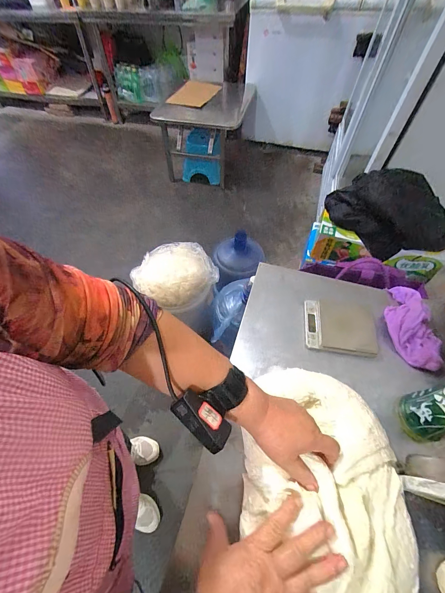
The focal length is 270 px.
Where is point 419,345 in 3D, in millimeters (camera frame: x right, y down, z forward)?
(345, 88, 509)

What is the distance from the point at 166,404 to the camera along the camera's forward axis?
116.1 centimetres

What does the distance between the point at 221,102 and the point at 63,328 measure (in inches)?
91.19

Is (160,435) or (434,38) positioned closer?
(434,38)

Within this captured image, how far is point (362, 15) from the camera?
1.697 meters

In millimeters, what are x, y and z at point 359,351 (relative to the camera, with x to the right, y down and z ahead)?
(248, 103, 520)

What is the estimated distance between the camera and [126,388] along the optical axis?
3.873 feet

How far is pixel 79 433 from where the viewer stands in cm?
23.0

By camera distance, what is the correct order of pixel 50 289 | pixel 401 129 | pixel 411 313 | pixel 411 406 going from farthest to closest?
pixel 401 129 > pixel 411 313 > pixel 411 406 > pixel 50 289

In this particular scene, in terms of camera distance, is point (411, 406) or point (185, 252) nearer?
point (411, 406)

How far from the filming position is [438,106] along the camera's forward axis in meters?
0.752

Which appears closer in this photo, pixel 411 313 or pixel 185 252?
pixel 411 313

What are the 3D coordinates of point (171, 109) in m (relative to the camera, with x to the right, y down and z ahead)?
(-0.377, -1.329, 1.906)

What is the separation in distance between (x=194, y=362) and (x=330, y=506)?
233mm

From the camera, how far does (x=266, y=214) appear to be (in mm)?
2035

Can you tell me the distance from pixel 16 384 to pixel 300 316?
0.495 meters

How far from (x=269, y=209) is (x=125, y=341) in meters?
1.931

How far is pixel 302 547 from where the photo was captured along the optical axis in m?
0.298

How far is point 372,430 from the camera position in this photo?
15.59 inches

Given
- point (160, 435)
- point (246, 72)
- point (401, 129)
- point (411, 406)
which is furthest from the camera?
point (246, 72)

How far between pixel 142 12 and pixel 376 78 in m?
1.841

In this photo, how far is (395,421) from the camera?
0.463 m

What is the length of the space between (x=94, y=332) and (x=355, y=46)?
8.003ft
